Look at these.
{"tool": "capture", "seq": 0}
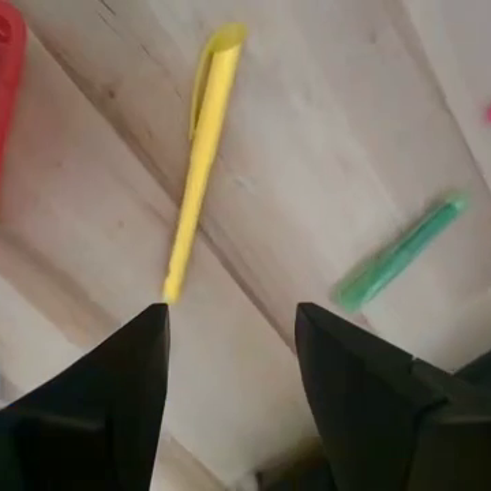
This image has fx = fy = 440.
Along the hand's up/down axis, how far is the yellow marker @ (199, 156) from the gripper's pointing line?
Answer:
2.5 cm up
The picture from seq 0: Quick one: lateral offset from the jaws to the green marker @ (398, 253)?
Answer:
10.1 cm to the right
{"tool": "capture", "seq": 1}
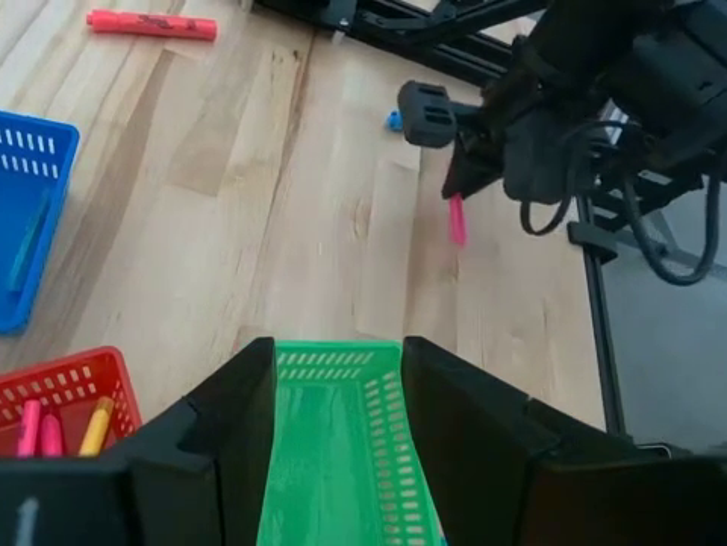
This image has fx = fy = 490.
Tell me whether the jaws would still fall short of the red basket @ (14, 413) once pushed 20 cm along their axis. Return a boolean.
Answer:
false
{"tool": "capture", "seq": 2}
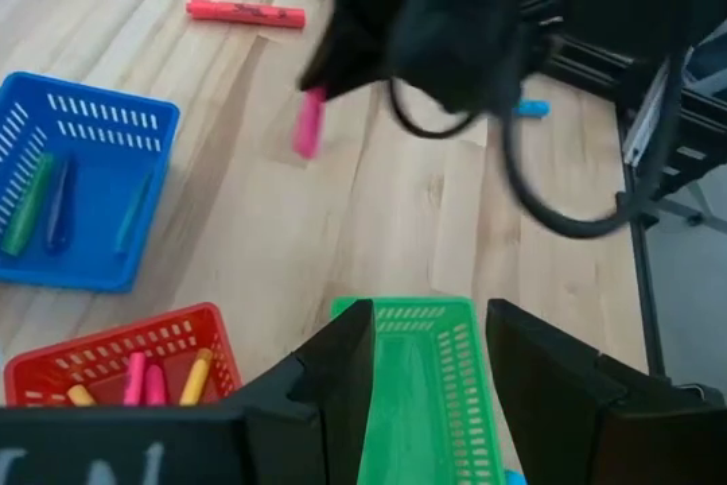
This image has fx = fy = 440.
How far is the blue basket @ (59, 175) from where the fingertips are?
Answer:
36.2 cm
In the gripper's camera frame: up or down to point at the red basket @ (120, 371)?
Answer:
down
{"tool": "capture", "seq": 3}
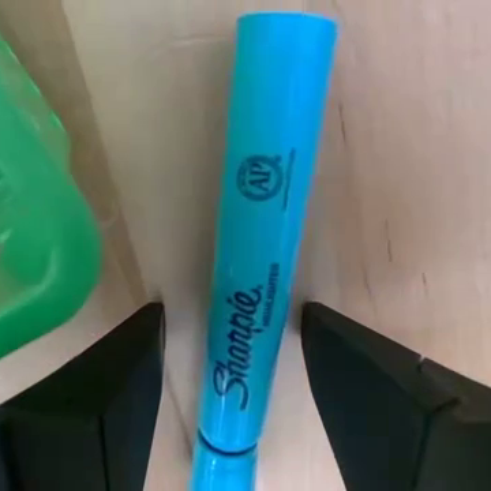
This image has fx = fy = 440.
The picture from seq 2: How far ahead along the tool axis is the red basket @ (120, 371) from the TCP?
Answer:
15.1 cm
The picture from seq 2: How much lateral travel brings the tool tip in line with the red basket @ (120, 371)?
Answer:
19.8 cm to the left
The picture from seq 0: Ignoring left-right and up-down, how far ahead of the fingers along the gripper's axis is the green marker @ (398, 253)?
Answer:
13.1 cm
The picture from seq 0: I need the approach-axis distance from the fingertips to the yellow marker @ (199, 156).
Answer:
11.5 cm
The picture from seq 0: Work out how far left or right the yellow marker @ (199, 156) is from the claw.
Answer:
0.9 cm to the left
